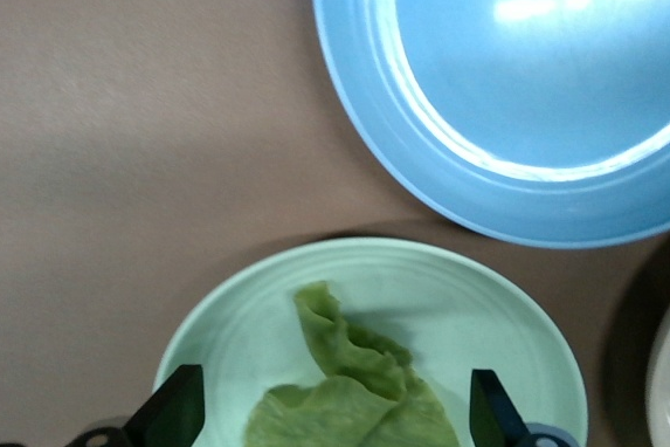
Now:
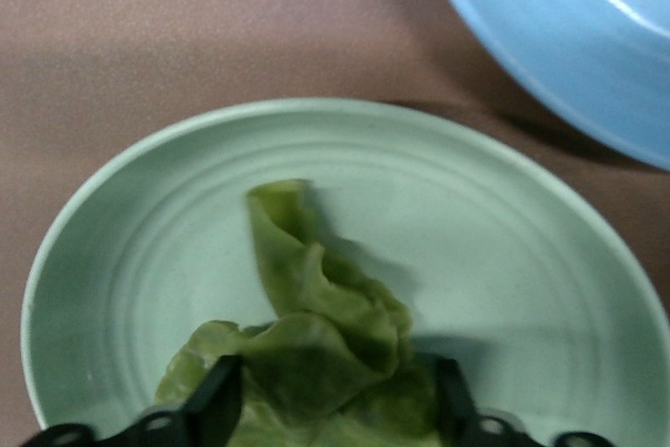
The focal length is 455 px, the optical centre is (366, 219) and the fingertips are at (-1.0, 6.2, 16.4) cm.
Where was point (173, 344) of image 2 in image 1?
[246, 407]
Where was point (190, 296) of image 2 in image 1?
[255, 370]
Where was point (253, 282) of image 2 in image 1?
[300, 351]
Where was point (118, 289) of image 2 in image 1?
[206, 376]
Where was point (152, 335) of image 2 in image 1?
[230, 403]
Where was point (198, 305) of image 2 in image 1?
[262, 376]
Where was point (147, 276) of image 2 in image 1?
[225, 363]
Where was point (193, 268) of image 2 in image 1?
[256, 350]
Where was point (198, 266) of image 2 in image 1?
[260, 348]
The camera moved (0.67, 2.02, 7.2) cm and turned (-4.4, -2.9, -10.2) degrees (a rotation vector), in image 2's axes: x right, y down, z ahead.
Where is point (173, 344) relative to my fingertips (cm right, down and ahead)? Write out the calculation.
Match in image 1: (246, 407)
Lens distortion: small
Corrected for the turn = (246, 407) rotated by (4.4, 2.9, 10.2) degrees = (246, 344)
Disparity in x = 246 - 173 = 73 px
Pixels from centre = 246 - 366 = -120 px
Depth = (focal length × move right - pixels from centre × move ahead) / disparity = (455 × 0.67 - (-120) × 7.2) / 73 = (304.85 - (-864)) / 73 = 1168.85 / 73 = 16.0 cm
Right of the camera = (x - centre x) × depth / focal length = (173 - 366) × 16.0 / 455 = -6.8 cm
Down from the camera = (y - centre y) × depth / focal length = (344 - 219) × 16.0 / 455 = 4.4 cm
From the fingertips = (right, down, depth) - fingertips = (-6.8, 4.4, 16.0) - (-1.0, 6.2, 16.4) = (-5.8, -1.8, -0.4) cm
Between the fingers? no
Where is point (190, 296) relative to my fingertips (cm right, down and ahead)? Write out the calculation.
Match in image 1: (255, 370)
Lens distortion: small
Corrected for the turn = (255, 370) rotated by (4.4, 2.9, 10.2) degrees = (260, 312)
Disparity in x = 260 - 190 = 70 px
Pixels from centre = 260 - 366 = -106 px
Depth = (focal length × move right - pixels from centre × move ahead) / disparity = (455 × 0.67 - (-106) × 7.2) / 70 = (304.85 - (-763.2)) / 70 = 1068.05 / 70 = 15.3 cm
Right of the camera = (x - centre x) × depth / focal length = (190 - 366) × 15.3 / 455 = -5.9 cm
Down from the camera = (y - centre y) × depth / focal length = (296 - 219) × 15.3 / 455 = 2.6 cm
From the fingertips = (right, down, depth) - fingertips = (-5.9, 2.6, 15.3) - (-1.0, 6.2, 16.4) = (-4.9, -3.6, -1.1) cm
Between the fingers? no
